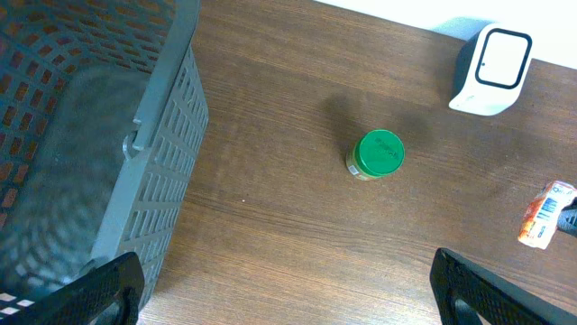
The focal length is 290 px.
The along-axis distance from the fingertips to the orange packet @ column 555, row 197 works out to 0.215 m.
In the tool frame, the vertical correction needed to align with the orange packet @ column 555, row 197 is 0.111 m down.
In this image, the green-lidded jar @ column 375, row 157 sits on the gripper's right.
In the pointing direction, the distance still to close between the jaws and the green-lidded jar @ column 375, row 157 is 0.311 m.
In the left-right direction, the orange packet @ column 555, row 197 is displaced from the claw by 0.310 m right.
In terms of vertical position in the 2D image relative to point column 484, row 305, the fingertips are further up.
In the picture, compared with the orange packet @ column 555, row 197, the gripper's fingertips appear lower.
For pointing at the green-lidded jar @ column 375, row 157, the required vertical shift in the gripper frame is down.
